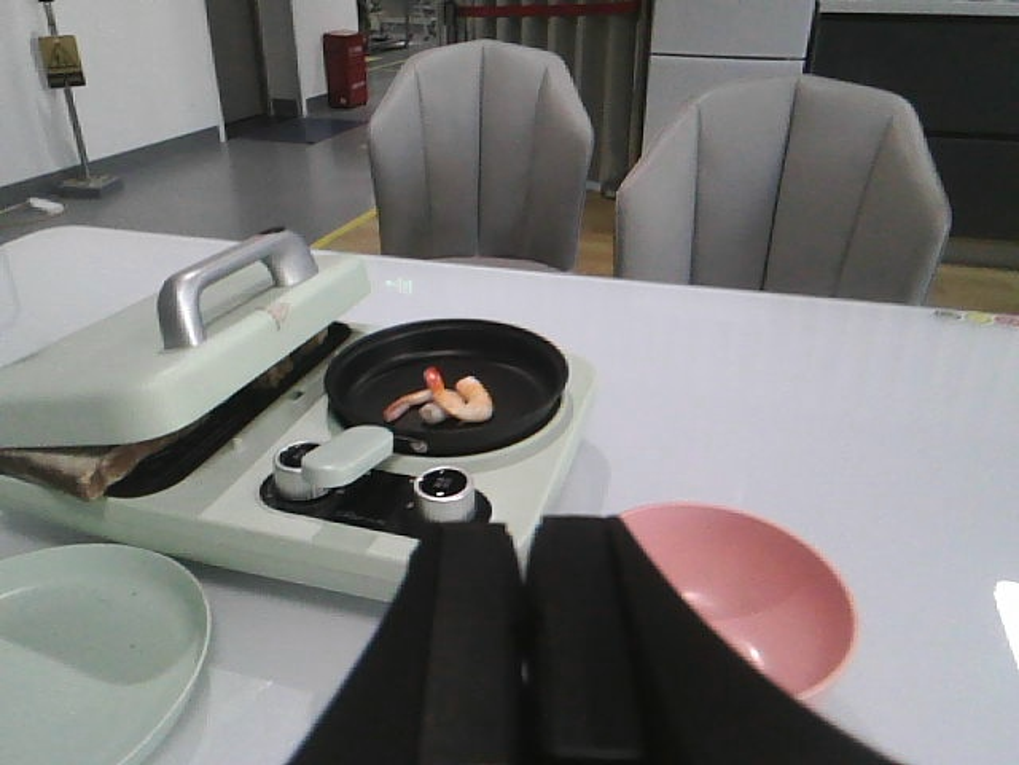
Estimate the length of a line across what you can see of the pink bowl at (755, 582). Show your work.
Actual span ≈ 12.1 cm
Edge pixels: (677, 503), (842, 667)
Span in pixels = √((842 − 677)² + (667 − 503)²) = 233 px
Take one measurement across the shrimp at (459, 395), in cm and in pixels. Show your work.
Actual span ≈ 4.3 cm
Edge pixels: (428, 388), (492, 404)
Span in pixels = √((492 − 428)² + (404 − 388)²) = 66 px
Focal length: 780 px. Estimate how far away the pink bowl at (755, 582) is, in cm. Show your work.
Distance = focal length × actual span / span in pixels = 780 × 12.1 / 233 = 40.5 cm
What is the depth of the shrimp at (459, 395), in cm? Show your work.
Distance = focal length × actual span / span in pixels = 780 × 4.3 / 66 = 50.8 cm
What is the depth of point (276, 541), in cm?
40.9
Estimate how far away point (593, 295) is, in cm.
85.4
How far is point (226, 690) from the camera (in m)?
0.392
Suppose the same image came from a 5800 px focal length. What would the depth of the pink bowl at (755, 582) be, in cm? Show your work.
Distance = focal length × actual span / span in pixels = 5800 × 12.1 / 233 = 301.2 cm
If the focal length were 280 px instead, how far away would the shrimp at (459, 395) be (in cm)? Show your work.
Distance = focal length × actual span / span in pixels = 280 × 4.3 / 66 = 18.2 cm
